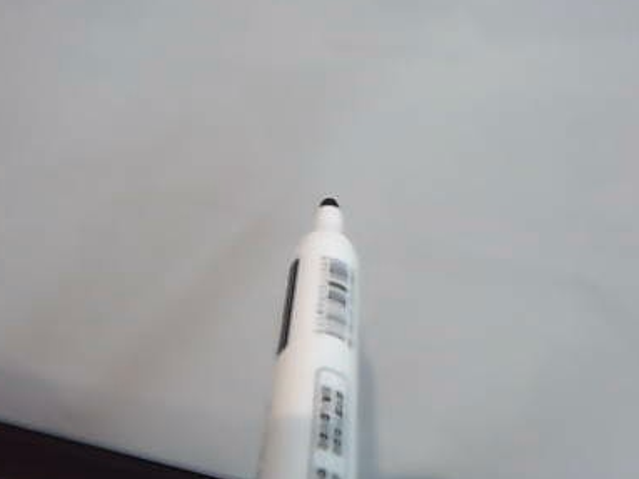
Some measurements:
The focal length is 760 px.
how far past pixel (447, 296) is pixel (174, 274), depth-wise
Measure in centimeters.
10.6 cm
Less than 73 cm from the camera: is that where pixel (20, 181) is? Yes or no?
Yes
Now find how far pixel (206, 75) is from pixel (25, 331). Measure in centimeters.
19.1 cm
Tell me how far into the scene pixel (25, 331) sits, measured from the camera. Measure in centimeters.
47.4 cm
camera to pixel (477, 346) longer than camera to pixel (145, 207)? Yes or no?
No
